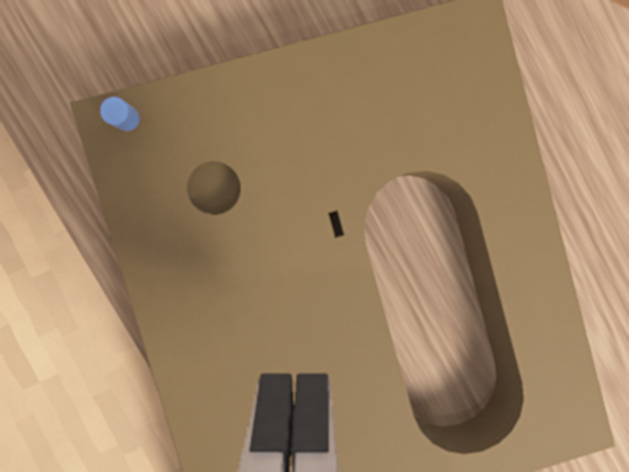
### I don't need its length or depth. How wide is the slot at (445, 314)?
~0.048 meters.

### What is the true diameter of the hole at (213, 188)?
~0.021 meters.

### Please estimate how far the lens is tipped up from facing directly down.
~4 degrees.

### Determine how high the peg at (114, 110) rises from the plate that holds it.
~0.015 meters.

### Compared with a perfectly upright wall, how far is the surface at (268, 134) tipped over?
~90 degrees.

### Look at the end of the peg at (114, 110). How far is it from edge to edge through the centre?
~0.010 meters.

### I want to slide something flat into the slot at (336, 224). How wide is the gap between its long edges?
~0.004 meters.

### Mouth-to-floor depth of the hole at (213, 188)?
~0.010 meters.

